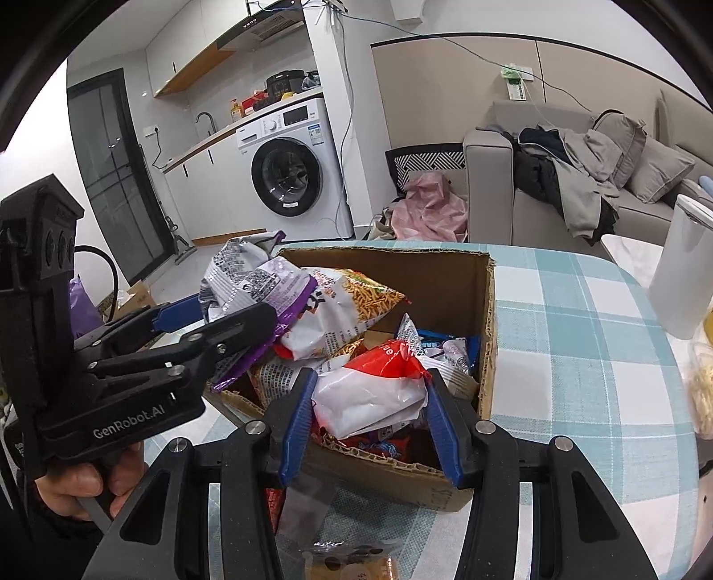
Any orange noodle-snack bag in view? Return a boolean.
True
Pick the nearer of pixel [318, 523] and pixel [314, 181].
Pixel [318, 523].
Where in the image do you see a red-and-white packet, and how far from the camera (in meters)? Answer "null" if you can't see it.
[374, 388], 0.12 m
